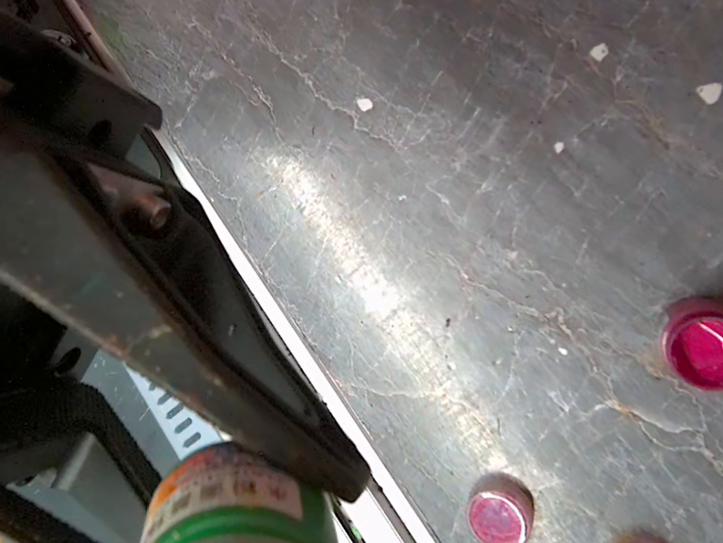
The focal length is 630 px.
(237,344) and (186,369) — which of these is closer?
(186,369)

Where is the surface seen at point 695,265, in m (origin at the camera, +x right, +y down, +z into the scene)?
(0.149, -0.004, 0.320)

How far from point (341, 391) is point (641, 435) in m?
0.156

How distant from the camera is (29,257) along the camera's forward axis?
9.6 cm

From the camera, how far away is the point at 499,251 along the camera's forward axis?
34.6cm

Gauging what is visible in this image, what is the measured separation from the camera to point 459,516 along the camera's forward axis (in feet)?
1.232

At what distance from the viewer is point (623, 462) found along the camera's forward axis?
1.127 ft

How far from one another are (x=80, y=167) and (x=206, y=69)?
0.983ft

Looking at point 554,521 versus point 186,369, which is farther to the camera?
point 554,521

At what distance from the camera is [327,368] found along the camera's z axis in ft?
1.274

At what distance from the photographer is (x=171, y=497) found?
0.329ft

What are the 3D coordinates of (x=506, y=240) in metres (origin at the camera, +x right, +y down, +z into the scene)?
(0.072, -0.016, 0.344)

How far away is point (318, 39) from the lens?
1.174 feet

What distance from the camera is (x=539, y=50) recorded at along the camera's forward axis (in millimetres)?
325

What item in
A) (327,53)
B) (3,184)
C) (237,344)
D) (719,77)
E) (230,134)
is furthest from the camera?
(230,134)

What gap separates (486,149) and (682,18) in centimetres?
9.7

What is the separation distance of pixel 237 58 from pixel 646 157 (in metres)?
0.225

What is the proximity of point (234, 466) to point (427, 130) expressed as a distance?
27.0 centimetres

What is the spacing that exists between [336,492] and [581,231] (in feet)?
0.830

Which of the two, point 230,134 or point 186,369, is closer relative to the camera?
point 186,369

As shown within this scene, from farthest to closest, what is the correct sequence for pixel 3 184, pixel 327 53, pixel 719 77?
pixel 327 53 > pixel 719 77 > pixel 3 184

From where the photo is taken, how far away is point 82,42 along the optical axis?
402 millimetres

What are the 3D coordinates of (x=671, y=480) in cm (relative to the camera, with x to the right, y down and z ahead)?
(14.5, 9.3, 33.8)
